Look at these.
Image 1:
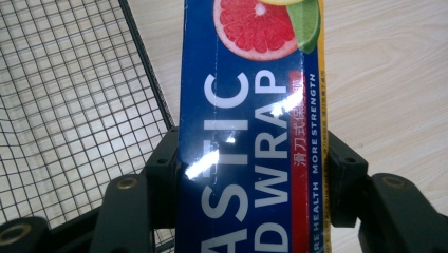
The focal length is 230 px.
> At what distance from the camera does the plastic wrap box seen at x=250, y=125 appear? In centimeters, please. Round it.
8 centimetres
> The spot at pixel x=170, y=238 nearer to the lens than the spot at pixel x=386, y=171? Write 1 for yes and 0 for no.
1
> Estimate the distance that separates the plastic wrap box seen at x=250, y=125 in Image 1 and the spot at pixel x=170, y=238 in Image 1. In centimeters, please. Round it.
20 centimetres
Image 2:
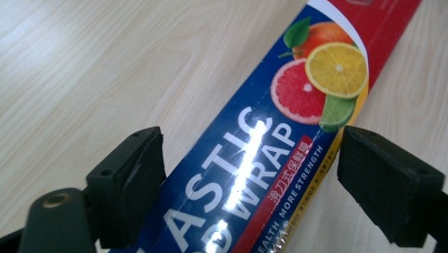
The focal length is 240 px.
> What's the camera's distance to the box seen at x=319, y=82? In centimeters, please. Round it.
9 centimetres
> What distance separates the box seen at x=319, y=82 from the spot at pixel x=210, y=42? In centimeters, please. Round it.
11 centimetres
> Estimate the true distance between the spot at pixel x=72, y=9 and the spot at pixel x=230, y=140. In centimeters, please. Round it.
19 centimetres
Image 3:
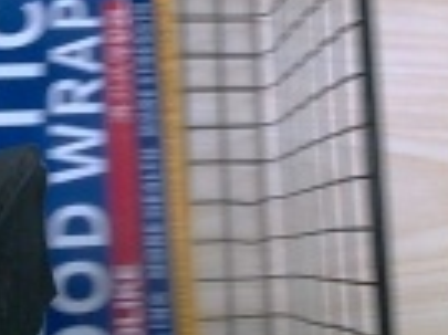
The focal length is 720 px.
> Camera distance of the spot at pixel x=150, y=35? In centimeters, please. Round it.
14 centimetres
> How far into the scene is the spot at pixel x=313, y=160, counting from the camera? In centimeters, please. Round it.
25 centimetres
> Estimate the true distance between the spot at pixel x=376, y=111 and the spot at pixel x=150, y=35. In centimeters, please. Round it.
6 centimetres
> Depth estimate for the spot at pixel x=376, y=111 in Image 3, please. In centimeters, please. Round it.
18 centimetres
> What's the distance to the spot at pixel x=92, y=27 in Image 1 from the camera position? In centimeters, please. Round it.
24 centimetres
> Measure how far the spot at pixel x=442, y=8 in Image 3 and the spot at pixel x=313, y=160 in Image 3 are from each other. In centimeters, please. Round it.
8 centimetres
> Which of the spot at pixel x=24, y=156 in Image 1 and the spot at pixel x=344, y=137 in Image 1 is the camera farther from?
the spot at pixel x=344, y=137 in Image 1
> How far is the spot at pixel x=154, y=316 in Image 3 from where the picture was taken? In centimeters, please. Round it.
13 centimetres
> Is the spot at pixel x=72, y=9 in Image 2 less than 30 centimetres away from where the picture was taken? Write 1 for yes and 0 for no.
1
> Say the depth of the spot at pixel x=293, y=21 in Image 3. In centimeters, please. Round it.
26 centimetres
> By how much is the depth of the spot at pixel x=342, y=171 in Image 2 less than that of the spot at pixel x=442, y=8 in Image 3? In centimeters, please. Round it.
19 centimetres
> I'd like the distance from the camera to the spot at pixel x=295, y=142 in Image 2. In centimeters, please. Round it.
8 centimetres
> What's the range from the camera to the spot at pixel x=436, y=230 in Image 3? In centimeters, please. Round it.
26 centimetres
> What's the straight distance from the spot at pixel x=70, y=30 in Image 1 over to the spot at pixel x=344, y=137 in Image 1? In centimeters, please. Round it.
32 centimetres
